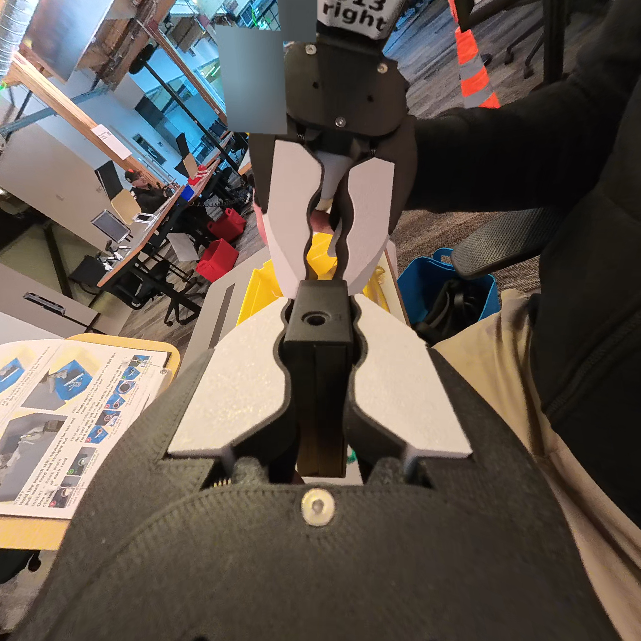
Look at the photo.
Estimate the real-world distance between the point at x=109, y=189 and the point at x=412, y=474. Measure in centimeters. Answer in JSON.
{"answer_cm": 315.9}

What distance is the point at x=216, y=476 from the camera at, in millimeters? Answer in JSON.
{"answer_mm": 61}

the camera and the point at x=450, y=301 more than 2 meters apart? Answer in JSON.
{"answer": false}

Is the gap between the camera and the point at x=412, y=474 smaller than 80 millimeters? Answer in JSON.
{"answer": true}

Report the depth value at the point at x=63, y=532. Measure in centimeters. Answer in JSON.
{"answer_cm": 37.7}

